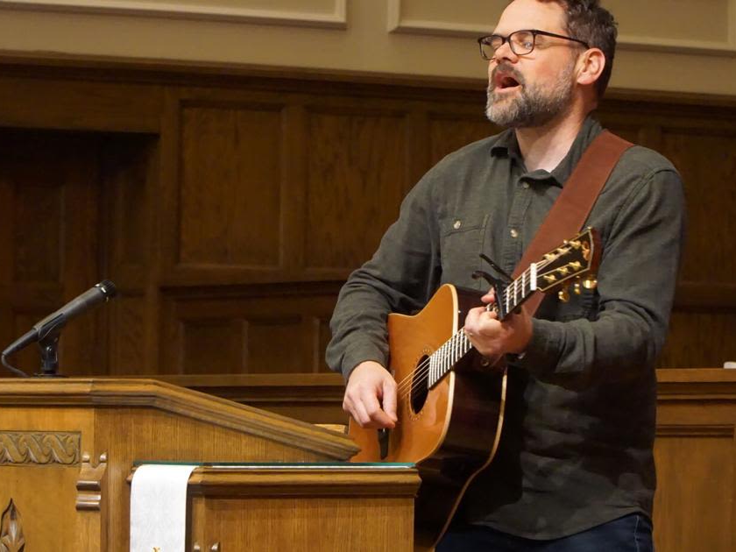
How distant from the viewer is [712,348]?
62.7 ft

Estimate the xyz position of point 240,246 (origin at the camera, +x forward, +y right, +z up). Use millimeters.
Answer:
(17923, -758, 175)

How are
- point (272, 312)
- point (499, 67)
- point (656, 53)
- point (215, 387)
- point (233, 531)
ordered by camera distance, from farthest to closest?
point (656, 53), point (272, 312), point (215, 387), point (499, 67), point (233, 531)

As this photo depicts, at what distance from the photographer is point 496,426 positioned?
5.19 m

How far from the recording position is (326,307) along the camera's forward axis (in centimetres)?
1538

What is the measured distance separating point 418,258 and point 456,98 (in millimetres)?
12345

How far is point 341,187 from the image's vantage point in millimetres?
18188

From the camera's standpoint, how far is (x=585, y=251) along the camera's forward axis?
15.6 feet

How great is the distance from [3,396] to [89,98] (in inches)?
502

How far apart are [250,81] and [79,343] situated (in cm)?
203

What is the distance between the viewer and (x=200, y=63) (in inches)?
698

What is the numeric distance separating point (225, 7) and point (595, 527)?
42.4ft

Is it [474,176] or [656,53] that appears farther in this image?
[656,53]

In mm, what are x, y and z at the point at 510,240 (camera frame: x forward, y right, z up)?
(5593, 264, 66)

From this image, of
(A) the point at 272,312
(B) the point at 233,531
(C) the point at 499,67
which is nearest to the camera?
(B) the point at 233,531

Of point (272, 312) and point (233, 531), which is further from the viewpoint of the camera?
point (272, 312)

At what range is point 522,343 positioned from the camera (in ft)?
15.7

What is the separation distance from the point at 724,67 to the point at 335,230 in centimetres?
298

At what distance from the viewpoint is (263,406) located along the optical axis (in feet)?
40.6

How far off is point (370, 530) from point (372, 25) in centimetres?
1366

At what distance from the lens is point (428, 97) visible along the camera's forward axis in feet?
60.2

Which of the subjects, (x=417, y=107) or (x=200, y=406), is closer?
(x=200, y=406)

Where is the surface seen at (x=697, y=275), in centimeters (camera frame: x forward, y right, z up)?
(1917, 210, 0)
